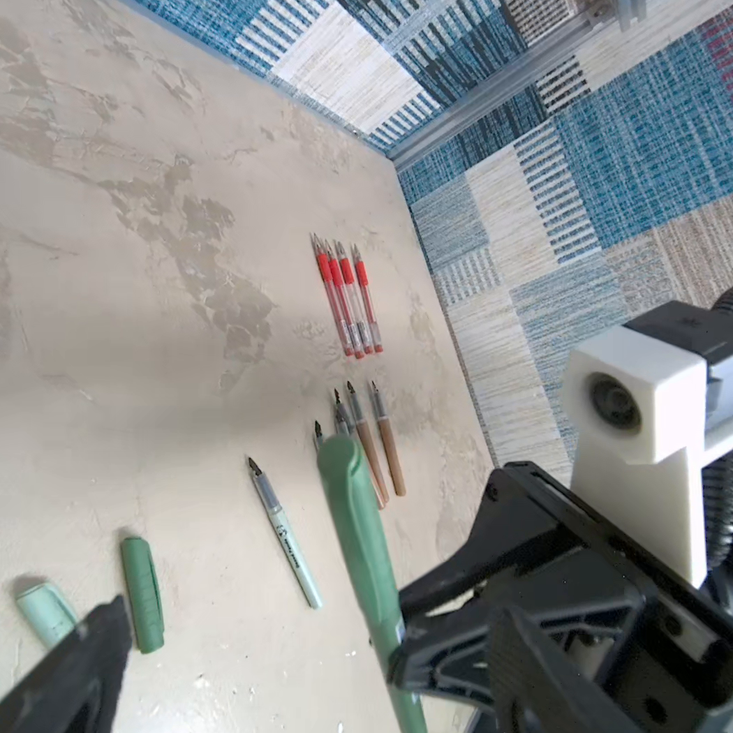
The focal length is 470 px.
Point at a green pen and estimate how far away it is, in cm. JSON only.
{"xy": [257, 475], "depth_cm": 36.4}
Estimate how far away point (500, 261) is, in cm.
80.4
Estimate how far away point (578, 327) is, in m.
0.740
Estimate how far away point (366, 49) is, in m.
0.633
